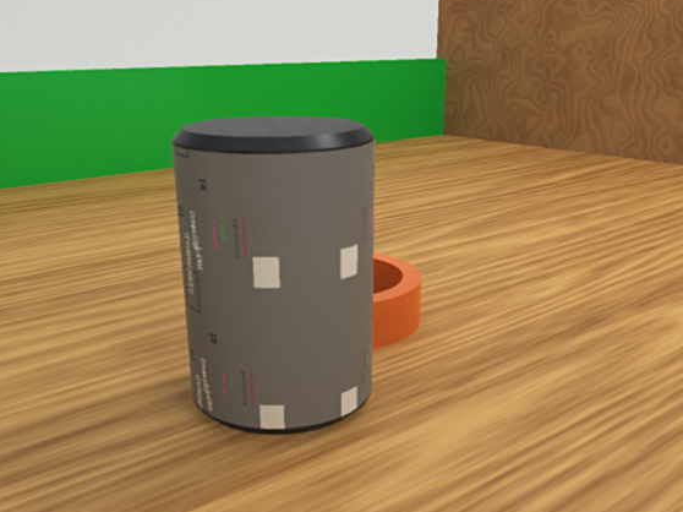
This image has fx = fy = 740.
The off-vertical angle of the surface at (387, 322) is 0°.
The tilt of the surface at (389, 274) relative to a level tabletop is 90°.
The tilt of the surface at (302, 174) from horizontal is 90°.
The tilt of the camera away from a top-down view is 74°.
